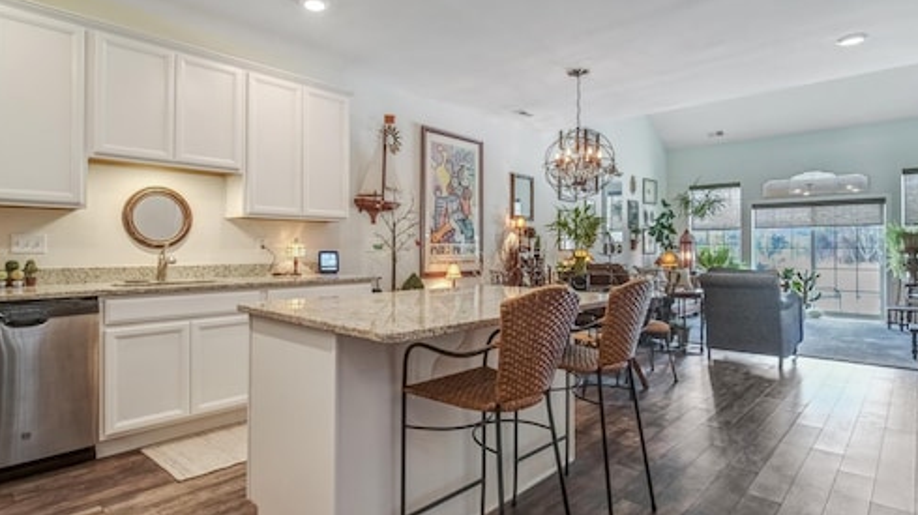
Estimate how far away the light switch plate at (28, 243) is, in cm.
314.8
